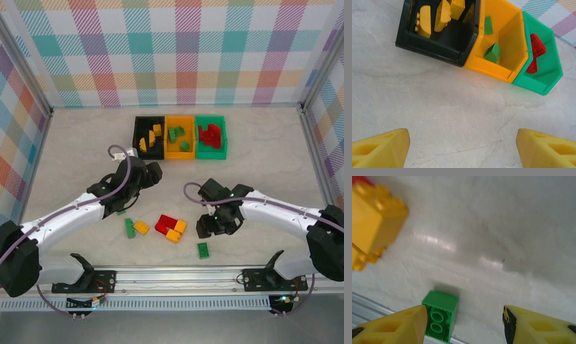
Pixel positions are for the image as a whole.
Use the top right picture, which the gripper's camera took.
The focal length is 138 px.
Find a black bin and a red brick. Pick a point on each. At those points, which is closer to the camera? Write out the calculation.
Black bin: pixel (432, 49), depth ≈ 23.1 cm
Red brick: pixel (535, 52), depth ≈ 37.3 cm
Compare the depths: 23.1 < 37.3
Answer: black bin
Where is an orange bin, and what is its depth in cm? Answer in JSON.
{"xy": [509, 42], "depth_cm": 33.2}
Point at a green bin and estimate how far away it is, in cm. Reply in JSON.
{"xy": [548, 80], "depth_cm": 34.7}
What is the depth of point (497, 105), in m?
0.31
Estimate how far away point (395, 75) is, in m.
0.23
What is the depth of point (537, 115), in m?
0.36
